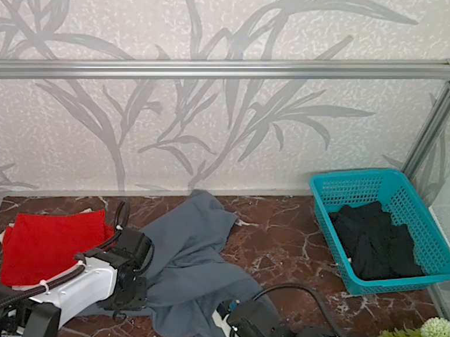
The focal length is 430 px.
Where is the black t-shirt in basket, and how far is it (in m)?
(375, 248), 1.051 m
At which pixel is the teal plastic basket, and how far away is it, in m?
(382, 236), 1.108 m
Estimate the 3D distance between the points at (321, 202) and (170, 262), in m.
0.408
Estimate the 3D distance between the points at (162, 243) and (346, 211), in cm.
51.9
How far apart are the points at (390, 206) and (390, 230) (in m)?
0.087
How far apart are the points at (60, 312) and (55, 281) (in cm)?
8.2
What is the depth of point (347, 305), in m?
1.010
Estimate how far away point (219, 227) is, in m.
1.142
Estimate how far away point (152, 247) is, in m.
0.839
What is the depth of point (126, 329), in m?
0.971
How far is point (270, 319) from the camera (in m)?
0.666
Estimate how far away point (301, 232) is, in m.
1.155
